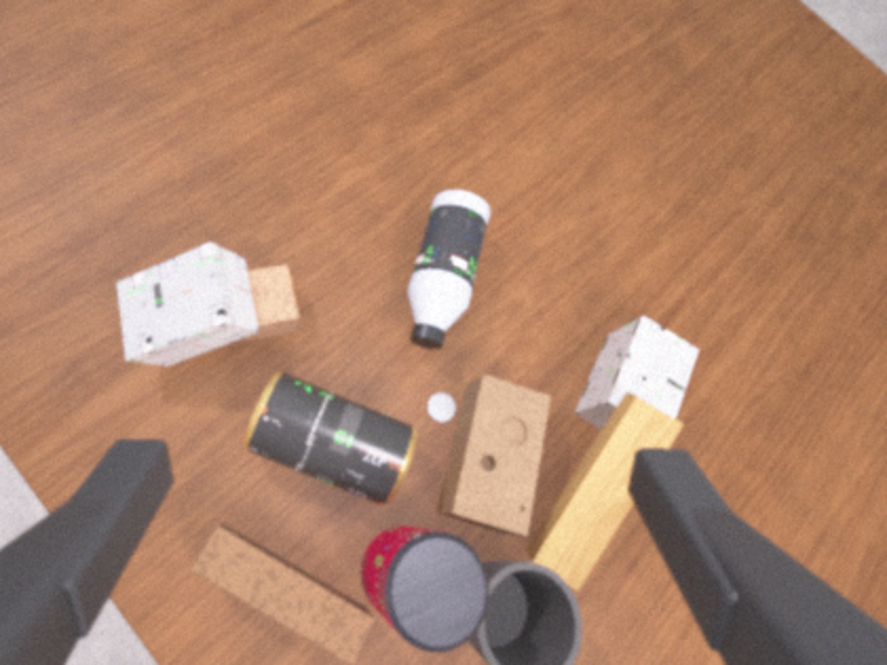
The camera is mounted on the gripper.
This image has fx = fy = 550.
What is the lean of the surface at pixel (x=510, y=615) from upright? 90°
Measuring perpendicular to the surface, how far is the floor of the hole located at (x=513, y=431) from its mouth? 0.2 inches
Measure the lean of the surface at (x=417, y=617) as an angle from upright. 90°
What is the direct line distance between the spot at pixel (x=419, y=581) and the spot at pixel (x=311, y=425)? 5.2 inches
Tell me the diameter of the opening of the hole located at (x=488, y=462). 0.5 inches
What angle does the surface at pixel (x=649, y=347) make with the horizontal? 0°
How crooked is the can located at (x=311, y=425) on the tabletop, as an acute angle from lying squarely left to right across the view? 19°
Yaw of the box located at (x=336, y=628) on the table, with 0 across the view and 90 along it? 27°
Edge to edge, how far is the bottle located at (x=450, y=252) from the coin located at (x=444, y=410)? 1.6 inches
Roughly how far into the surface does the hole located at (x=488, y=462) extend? 0.5 inches
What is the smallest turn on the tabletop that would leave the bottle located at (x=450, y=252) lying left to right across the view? 76°
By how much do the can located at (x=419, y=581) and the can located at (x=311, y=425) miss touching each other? 0.7 inches
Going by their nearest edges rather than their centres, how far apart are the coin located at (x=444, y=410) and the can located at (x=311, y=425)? 1.4 inches
